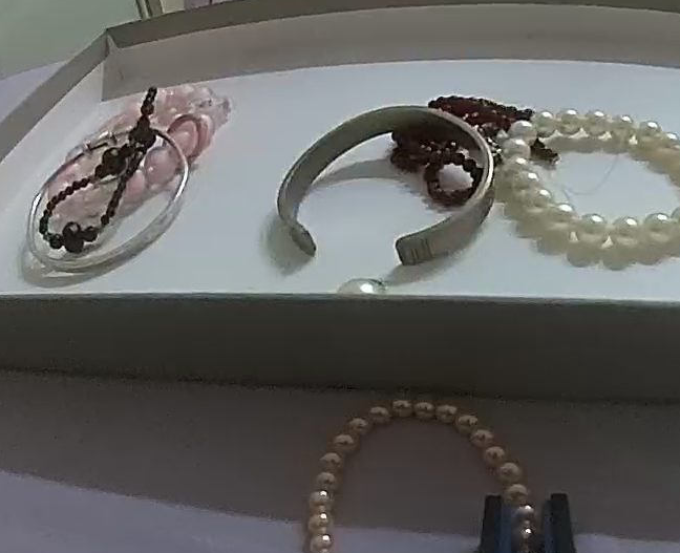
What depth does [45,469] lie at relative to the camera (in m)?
0.158

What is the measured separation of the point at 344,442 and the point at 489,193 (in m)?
0.086

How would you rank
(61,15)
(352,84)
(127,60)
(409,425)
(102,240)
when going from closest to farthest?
(409,425)
(102,240)
(352,84)
(127,60)
(61,15)

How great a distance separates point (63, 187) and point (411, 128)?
14.3cm

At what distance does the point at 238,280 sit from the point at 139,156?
78 millimetres

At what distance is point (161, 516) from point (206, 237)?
0.098 m

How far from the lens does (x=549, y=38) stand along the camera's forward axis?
262mm

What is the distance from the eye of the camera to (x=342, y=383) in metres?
0.149

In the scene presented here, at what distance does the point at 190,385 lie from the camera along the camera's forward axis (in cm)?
16.6

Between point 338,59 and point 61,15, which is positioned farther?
point 61,15

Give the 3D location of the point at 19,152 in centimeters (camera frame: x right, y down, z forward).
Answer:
(-15.8, -6.2, 28.0)

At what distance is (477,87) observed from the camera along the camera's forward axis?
0.248 metres

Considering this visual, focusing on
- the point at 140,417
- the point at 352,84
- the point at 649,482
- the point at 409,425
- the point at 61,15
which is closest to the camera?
the point at 649,482

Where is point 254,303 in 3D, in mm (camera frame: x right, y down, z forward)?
(-18, 5, 133)

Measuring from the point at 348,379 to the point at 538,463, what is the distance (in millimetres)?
47

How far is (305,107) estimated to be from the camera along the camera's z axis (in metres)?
0.264

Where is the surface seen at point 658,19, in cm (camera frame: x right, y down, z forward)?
(13.0, -11.8, 24.3)

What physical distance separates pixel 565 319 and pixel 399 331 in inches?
1.31

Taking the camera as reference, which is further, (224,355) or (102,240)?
(102,240)

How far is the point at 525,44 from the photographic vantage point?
26.5 cm

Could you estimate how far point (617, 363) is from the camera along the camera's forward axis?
0.396ft

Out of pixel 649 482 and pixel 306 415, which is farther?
pixel 306 415

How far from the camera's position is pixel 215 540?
0.433 ft
